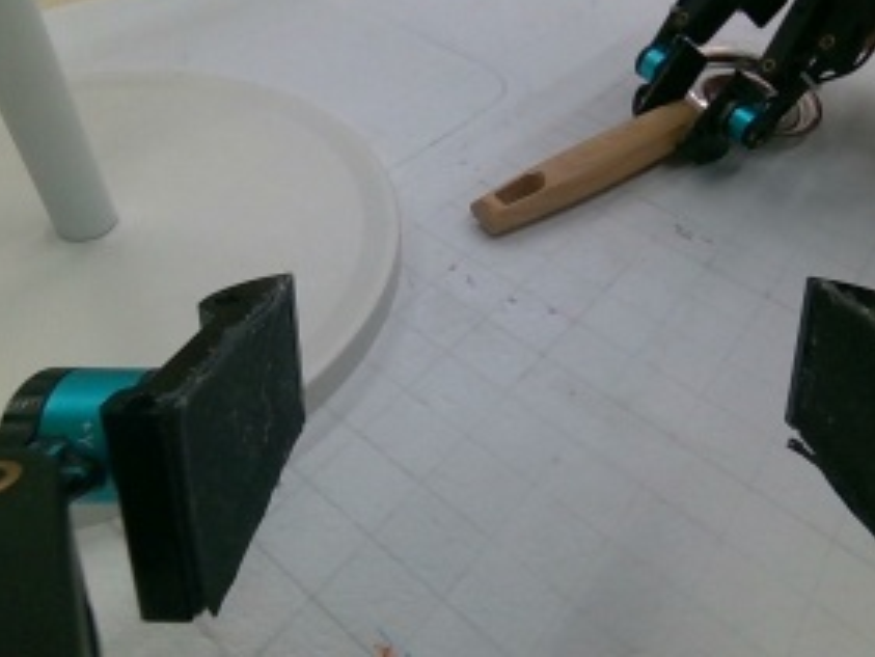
<question>Estimate depth: the wooden handle.</question>
<answer>10.7 inches</answer>
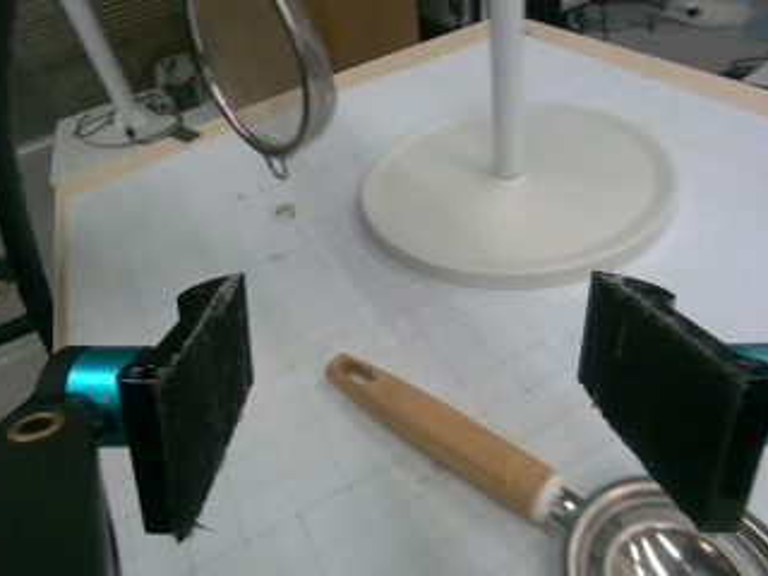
<question>Estimate depth: the wooden handle.</question>
<answer>8.0 inches</answer>
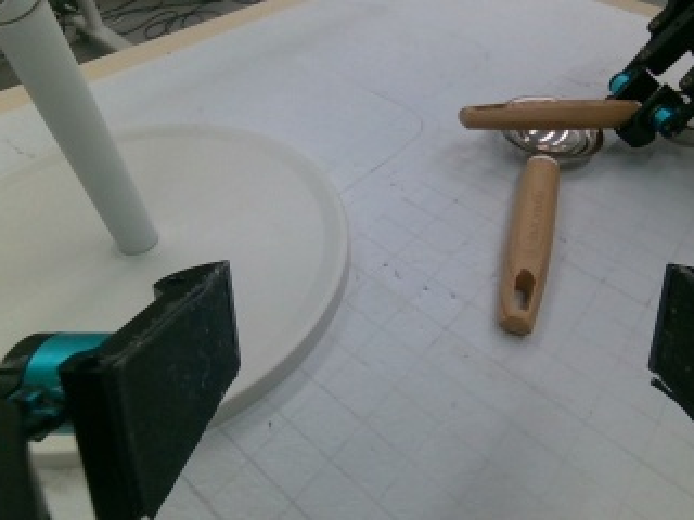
<question>Estimate depth: the wooden handle at column 530, row 248.</question>
<answer>9.3 inches</answer>
